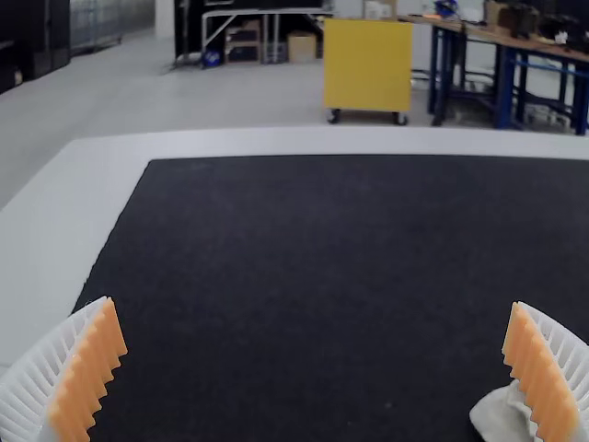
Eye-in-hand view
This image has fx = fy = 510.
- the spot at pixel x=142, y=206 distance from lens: 687 mm
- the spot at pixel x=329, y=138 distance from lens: 996 mm
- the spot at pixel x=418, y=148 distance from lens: 951 mm
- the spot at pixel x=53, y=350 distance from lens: 96 mm
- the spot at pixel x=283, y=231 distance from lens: 627 mm
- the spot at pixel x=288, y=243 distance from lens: 598 mm
